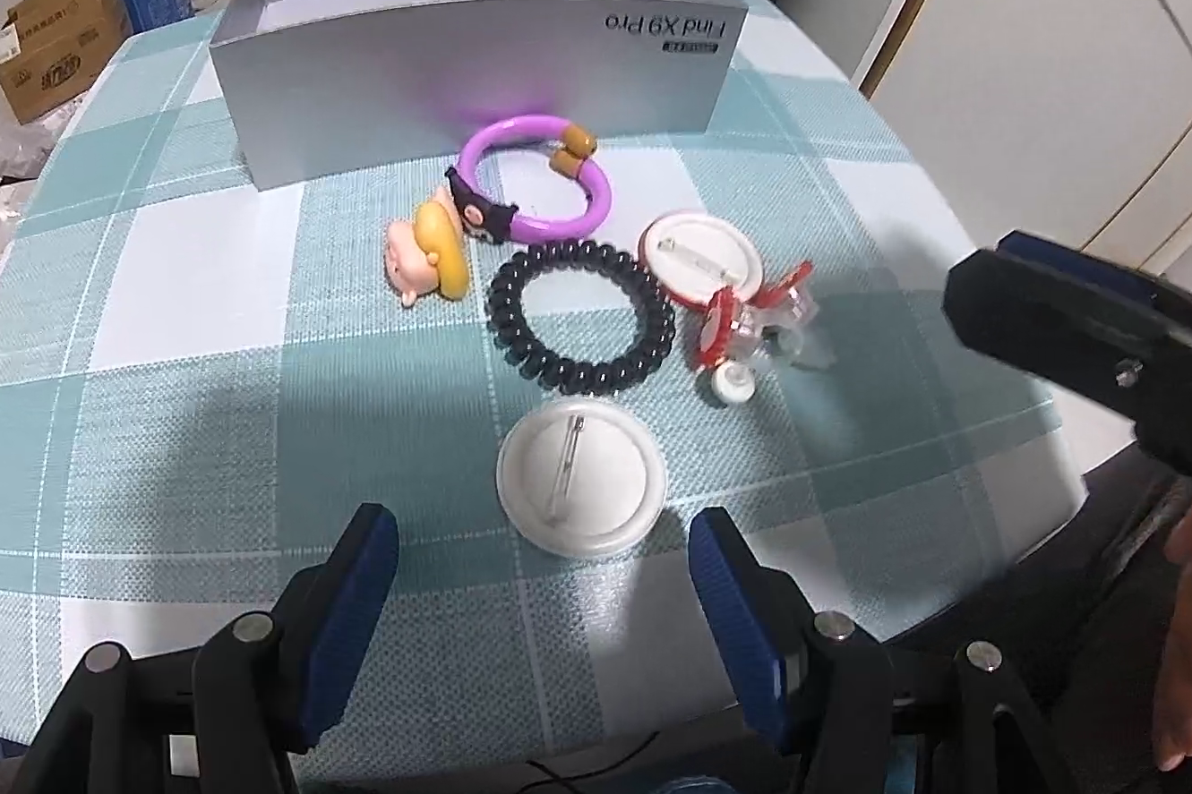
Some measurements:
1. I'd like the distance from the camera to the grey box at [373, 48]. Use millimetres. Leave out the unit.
140
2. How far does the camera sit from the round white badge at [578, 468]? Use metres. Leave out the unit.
0.135
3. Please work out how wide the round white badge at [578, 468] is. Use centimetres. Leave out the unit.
4.3
